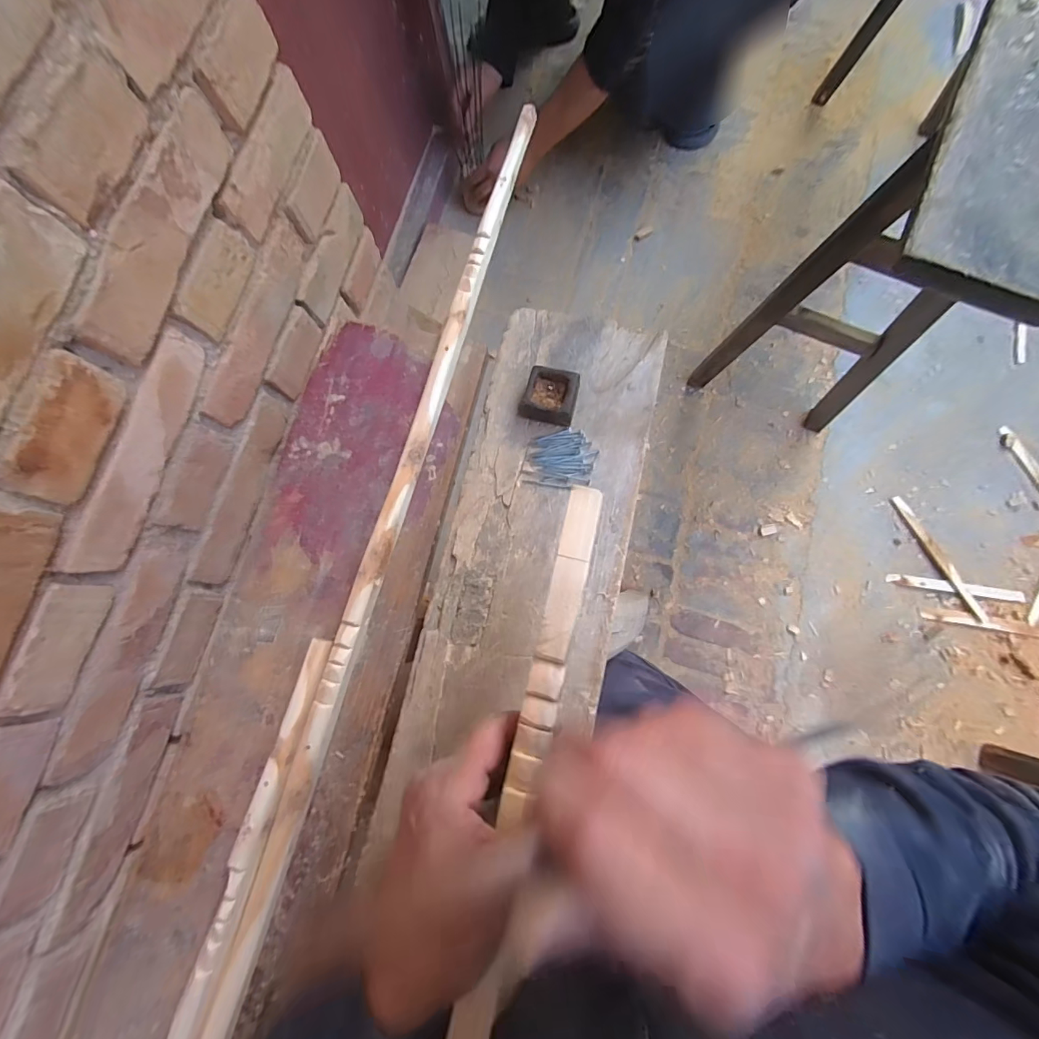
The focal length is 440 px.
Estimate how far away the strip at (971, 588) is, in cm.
81.2
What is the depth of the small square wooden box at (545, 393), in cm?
42.0
